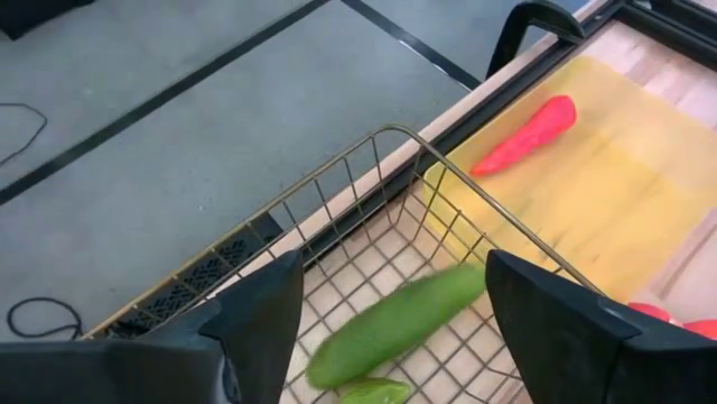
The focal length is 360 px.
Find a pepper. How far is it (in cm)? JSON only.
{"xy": [553, 118], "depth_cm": 40.1}
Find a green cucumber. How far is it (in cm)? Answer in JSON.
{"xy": [399, 321], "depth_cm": 29.7}
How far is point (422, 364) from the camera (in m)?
0.320
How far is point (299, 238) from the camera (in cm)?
36.1
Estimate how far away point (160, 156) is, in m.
1.526
